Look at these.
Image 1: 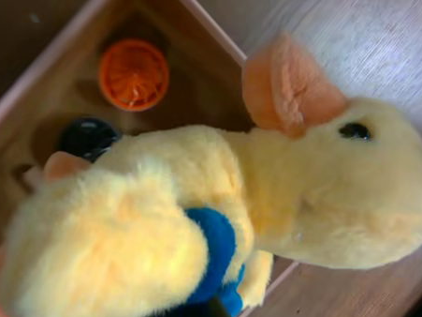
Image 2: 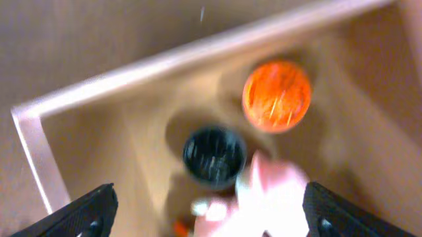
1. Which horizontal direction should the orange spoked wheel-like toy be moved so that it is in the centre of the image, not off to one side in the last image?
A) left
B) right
A)
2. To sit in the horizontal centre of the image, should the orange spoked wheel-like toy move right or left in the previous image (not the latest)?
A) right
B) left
A)
